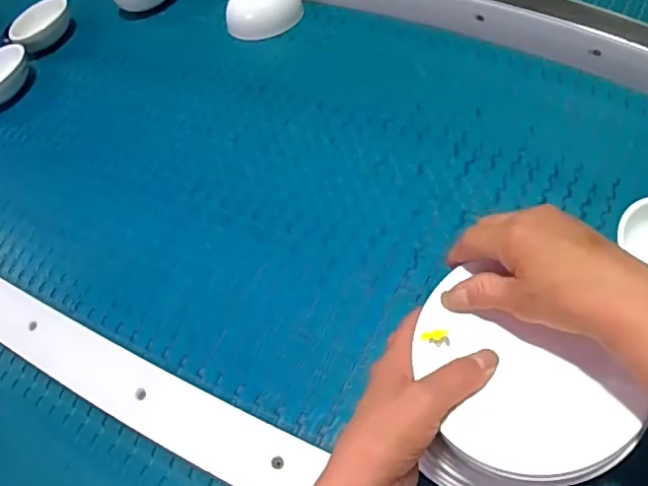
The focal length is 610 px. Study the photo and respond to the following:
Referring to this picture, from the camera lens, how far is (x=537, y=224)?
0.327 metres

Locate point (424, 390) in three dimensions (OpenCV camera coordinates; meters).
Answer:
(0.055, 0.081, 0.326)

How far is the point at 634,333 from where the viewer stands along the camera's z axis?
27.4 centimetres

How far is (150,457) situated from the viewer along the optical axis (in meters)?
0.463

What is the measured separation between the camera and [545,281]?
1.023ft

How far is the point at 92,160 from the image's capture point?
0.676m

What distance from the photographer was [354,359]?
485 mm

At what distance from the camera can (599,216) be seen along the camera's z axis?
0.529 metres

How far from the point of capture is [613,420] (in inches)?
12.14

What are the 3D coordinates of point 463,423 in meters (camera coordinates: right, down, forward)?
(0.080, 0.104, 0.334)

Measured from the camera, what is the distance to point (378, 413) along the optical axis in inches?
12.78
